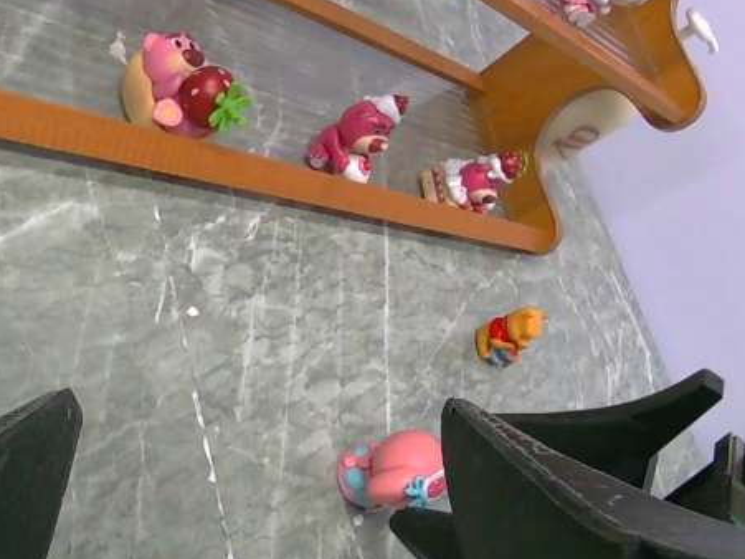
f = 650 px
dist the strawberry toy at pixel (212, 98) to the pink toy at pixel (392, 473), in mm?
about 206 millimeters
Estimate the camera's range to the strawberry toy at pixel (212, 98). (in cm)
about 32.1 centimeters
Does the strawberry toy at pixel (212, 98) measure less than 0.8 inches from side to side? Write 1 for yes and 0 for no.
0
